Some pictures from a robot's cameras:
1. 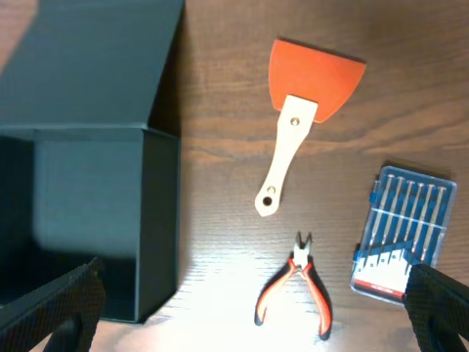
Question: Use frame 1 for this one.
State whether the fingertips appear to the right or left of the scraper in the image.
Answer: left

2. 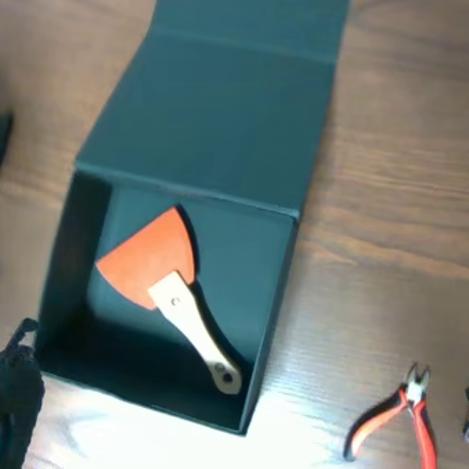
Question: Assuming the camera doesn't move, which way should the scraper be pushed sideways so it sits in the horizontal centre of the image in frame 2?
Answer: right

